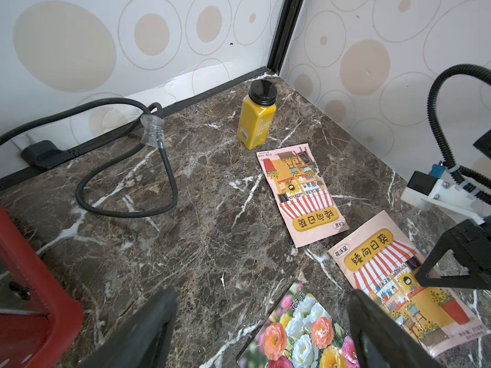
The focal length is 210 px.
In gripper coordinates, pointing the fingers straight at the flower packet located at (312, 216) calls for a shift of 3.4 inches right and 4.4 inches down.
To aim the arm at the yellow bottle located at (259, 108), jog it 0.1 inches left and 1.6 inches up.
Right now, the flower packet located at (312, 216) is 10.3 inches from the gripper tips.
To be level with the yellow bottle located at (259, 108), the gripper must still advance 10.6 inches.
